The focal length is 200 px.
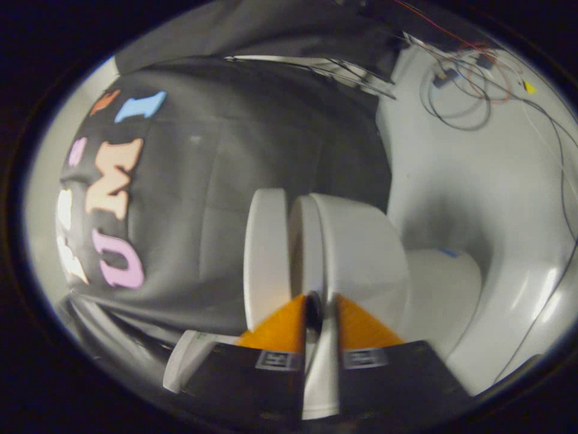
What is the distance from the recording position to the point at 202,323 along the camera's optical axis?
712mm

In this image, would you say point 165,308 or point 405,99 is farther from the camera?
point 165,308

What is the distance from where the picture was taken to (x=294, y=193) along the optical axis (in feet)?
2.161

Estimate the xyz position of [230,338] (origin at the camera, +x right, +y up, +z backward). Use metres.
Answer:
(-0.194, -0.405, -0.464)

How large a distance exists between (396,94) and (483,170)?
65.1 cm

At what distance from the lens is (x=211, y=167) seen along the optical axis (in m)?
0.649

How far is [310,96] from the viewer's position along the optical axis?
65.9 centimetres

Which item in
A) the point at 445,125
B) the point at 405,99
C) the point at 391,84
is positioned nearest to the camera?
the point at 445,125

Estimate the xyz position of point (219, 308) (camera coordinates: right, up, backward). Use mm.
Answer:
(-307, -425, -708)

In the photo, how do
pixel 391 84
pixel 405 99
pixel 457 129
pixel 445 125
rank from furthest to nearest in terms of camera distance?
pixel 391 84
pixel 405 99
pixel 445 125
pixel 457 129

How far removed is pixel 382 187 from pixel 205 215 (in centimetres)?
65.4

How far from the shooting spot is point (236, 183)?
0.654 meters

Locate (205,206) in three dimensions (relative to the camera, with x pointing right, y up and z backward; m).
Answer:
(-0.301, 0.045, -0.665)

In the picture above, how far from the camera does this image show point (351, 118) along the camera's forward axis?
0.674m

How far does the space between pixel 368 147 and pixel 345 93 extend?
383 mm

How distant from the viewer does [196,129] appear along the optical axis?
2.079ft

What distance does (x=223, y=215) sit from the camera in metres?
0.667

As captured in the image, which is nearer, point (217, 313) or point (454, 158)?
point (454, 158)

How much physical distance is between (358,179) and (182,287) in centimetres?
85.3

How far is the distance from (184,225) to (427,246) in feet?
2.689

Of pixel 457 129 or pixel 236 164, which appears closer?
pixel 457 129

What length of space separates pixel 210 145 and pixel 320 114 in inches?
16.69

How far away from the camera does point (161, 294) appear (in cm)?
69.9
